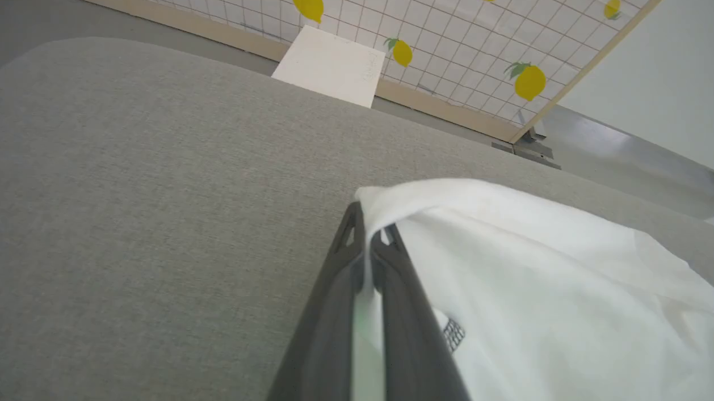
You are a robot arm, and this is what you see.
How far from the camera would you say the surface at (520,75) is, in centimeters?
68.2 cm
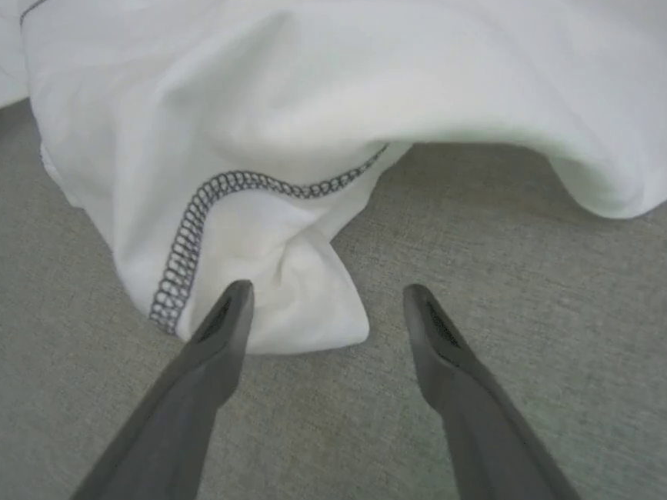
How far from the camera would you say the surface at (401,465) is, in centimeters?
11.0 cm
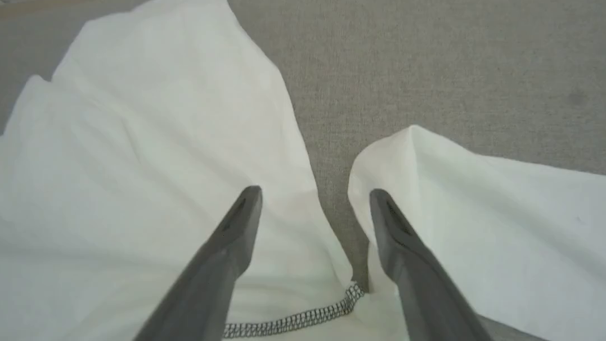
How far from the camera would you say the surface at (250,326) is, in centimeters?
15.6 cm
